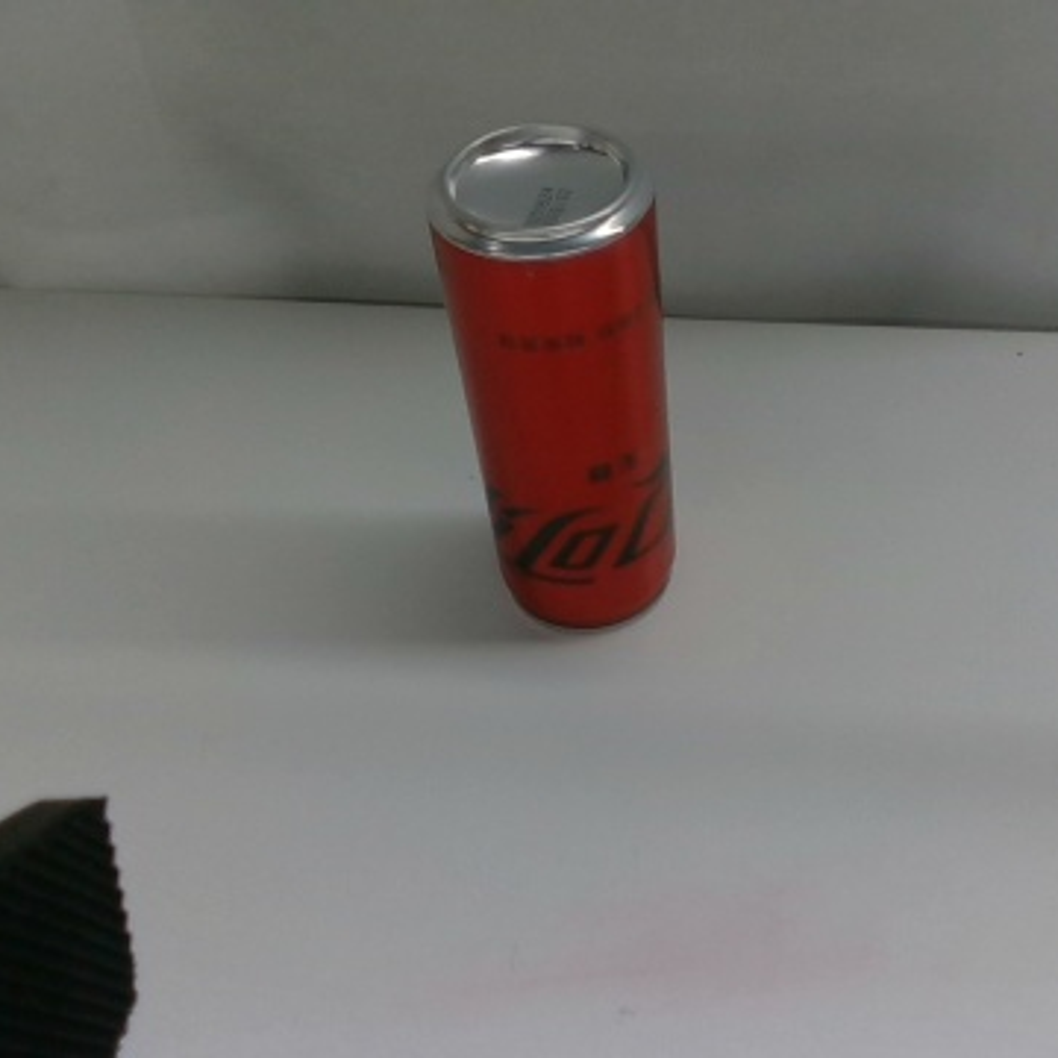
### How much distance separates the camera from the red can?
The red can has a depth from the camera of 32.2 cm.

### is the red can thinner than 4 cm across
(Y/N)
N

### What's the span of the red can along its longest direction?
The overall length of the red can works out to 15.3 cm.

